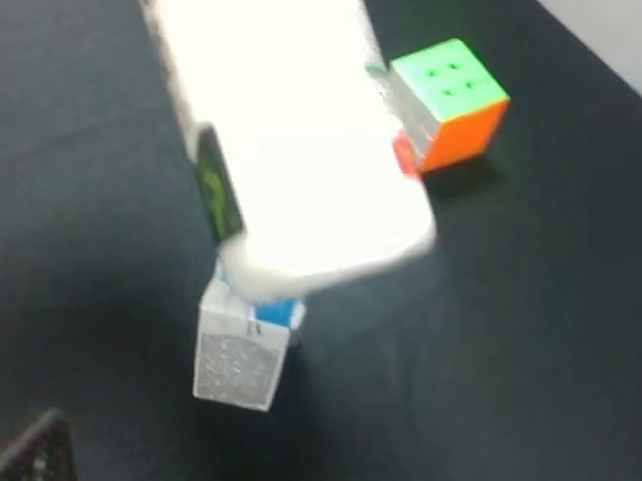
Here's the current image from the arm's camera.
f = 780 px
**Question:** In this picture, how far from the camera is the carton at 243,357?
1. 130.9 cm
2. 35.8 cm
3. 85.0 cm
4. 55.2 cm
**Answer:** 2

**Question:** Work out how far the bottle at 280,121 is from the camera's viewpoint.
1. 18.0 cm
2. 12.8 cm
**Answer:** 1

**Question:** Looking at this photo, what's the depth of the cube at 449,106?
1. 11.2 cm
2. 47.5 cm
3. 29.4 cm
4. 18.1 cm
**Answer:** 2

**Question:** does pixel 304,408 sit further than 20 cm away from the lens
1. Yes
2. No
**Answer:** 1

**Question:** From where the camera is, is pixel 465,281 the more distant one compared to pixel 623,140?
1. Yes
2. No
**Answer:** 2

